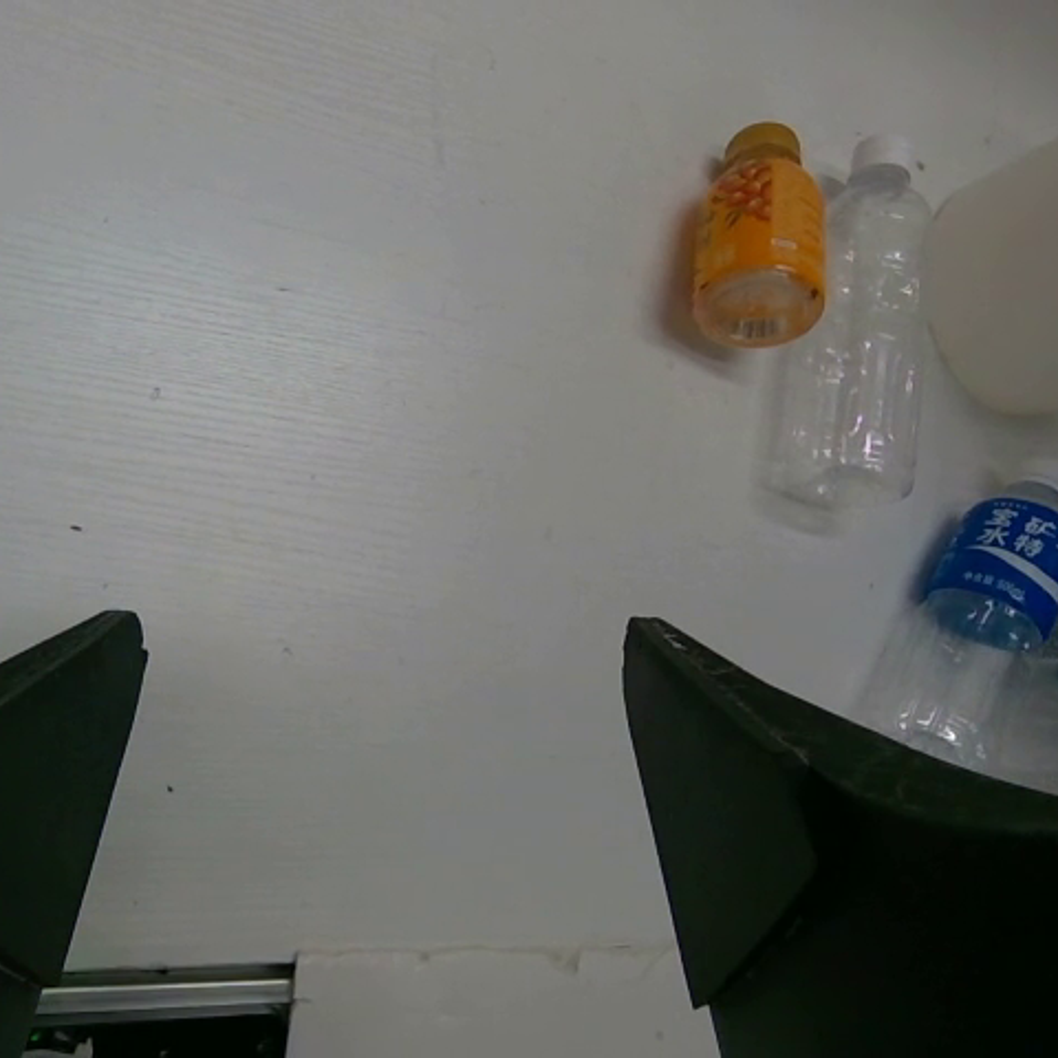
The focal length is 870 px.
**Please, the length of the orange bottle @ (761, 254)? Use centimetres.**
12.3 cm

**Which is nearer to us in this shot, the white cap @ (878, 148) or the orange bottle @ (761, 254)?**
The orange bottle

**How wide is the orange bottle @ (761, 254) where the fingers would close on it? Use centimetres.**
5.9 cm

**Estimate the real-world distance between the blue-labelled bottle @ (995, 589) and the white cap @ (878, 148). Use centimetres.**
25.6 cm

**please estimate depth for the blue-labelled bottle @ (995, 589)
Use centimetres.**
48.0 cm

